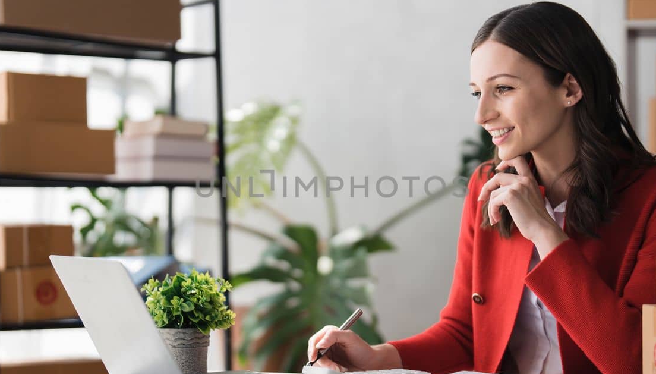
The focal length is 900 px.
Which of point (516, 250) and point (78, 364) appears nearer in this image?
point (516, 250)

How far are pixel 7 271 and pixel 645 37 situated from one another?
2.39 metres

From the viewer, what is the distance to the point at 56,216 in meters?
3.37

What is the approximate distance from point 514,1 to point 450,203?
884 mm

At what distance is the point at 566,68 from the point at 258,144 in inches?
85.3

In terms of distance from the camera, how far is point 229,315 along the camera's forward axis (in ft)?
4.69

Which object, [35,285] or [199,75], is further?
[199,75]

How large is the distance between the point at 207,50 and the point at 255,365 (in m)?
1.51

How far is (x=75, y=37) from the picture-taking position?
234cm

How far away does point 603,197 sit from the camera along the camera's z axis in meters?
1.60

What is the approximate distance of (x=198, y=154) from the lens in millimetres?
2727

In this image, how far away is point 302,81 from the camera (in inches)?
157

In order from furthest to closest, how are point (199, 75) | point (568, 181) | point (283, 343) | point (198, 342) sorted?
point (199, 75) > point (283, 343) > point (568, 181) > point (198, 342)

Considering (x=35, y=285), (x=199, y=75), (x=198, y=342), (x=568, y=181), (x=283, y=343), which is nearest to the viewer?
(x=198, y=342)

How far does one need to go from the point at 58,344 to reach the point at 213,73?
56.4 inches

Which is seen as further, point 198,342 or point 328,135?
point 328,135

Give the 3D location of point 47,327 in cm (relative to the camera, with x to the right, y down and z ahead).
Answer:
(-73, 36, 233)

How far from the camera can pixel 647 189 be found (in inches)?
62.3

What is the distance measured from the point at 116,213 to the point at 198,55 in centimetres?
109

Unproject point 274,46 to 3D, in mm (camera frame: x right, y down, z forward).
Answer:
(-241, -638, 4053)

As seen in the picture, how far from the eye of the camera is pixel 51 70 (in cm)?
336

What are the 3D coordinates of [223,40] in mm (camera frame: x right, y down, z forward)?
(-478, -673, 4105)

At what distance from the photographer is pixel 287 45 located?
403cm
